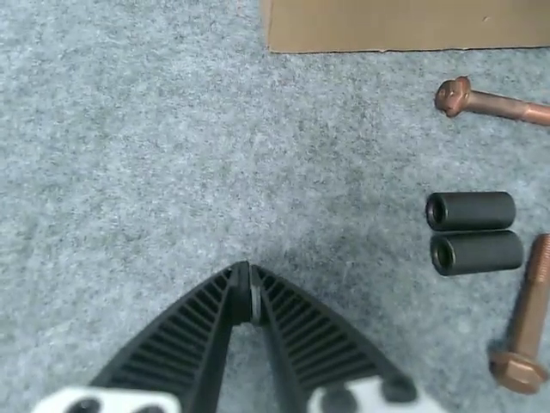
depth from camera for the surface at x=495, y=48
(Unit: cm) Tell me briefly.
23.6cm.
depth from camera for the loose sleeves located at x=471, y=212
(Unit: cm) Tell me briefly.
17.3cm.
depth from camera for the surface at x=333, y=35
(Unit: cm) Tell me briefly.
21.1cm.
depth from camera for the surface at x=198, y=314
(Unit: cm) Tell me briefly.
10.2cm.
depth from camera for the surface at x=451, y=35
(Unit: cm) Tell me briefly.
22.1cm.
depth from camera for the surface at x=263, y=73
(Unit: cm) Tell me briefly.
21.2cm.
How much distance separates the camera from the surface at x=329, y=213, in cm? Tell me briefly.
Roughly 18.4cm from the viewpoint.
